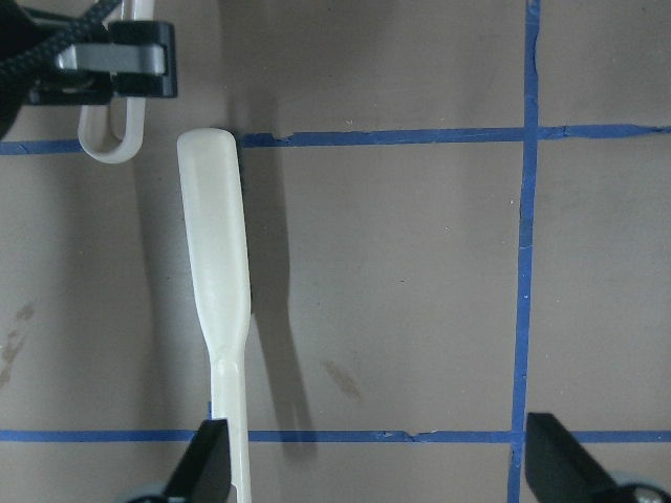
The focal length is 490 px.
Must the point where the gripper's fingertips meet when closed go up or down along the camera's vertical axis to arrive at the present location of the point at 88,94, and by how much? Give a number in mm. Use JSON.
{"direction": "up", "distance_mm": 122}

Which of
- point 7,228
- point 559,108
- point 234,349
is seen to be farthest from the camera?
point 7,228

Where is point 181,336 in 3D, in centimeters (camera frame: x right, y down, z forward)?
(-12.5, 6.9, 39.3)

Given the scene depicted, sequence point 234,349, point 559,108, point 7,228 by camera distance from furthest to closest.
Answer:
point 7,228 > point 559,108 > point 234,349

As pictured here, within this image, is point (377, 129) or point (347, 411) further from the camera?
point (347, 411)

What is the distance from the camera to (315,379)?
39.6 centimetres

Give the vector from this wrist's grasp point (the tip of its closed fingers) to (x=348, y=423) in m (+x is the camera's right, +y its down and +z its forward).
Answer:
(-0.003, 0.084, 0.241)

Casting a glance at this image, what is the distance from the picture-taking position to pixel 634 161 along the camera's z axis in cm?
36.2

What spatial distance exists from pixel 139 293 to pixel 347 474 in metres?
0.226

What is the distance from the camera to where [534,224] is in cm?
37.2

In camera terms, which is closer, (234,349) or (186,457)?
(186,457)

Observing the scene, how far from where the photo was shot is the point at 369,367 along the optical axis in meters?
0.393

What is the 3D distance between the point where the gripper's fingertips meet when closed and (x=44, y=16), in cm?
19.7

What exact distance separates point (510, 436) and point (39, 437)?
1.293 ft

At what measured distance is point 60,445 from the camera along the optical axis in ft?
1.350

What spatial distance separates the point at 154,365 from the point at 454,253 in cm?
25.7

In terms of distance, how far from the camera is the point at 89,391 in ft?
1.320

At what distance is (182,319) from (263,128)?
0.537 feet

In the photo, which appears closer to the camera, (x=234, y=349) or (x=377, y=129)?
(x=234, y=349)

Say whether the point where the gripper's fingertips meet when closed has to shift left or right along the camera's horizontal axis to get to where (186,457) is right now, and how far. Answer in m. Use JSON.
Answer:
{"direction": "left", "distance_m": 0.050}

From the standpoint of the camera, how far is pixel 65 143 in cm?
37.2

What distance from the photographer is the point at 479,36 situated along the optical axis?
0.352 m

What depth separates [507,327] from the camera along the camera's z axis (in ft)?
1.263

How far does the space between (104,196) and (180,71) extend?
4.43 inches

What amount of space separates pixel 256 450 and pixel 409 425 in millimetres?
129

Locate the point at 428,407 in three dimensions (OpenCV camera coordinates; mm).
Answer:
(74, 127, 397)

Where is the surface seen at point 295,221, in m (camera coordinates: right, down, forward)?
(-0.033, -0.023, 0.377)
